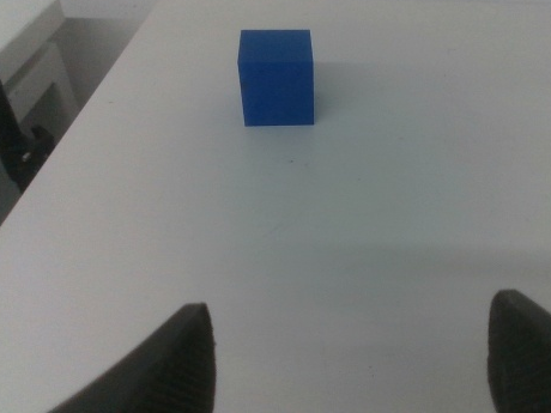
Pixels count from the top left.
Query: Fingertips: closer than 50 centimetres to the blue cube at x=276, y=49? (Y/N)
Result: Y
Query: Project the fingertip-to-dark pole at x=23, y=151 vector onto the approach axis: how long is it?
Result: 34.2 centimetres
Query: Check: the dark pole at x=23, y=151 lies to the left of the end effector? (Y/N)
Result: Y
